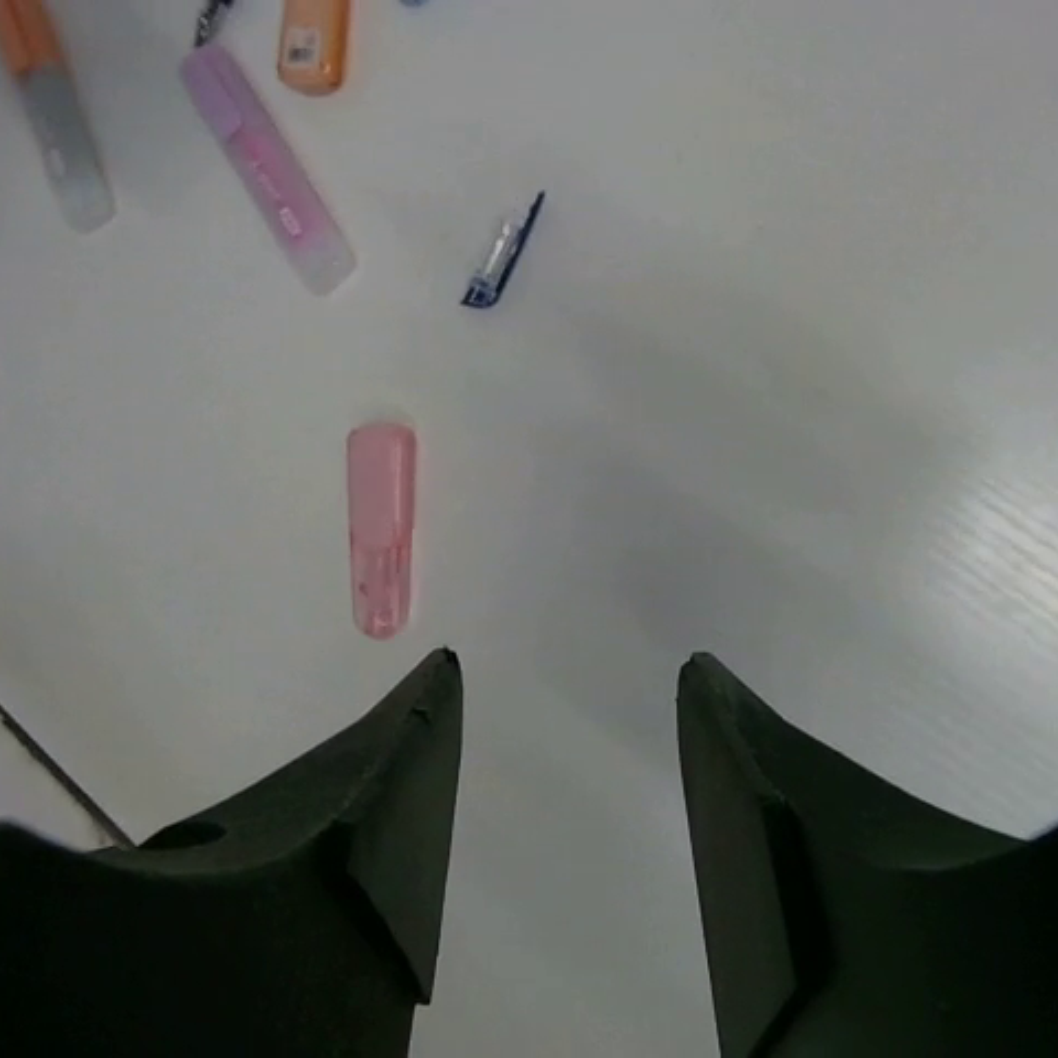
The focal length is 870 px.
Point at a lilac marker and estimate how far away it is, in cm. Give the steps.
Pixel: (230, 109)
Edge pixels: (196, 52), (339, 285)
Apparent size = sqrt((339 - 196)^2 + (285 - 52)^2) = 273 px
True size: about 11.6 cm
Distance from the camera = focal length * true size / apparent size = 870 * 11.6 / 273 = 37.0 cm
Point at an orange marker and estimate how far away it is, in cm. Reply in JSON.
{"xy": [322, 49], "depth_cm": 33.8}
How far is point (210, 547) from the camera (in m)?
0.38
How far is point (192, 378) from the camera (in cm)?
38.2
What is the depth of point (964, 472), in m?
0.28
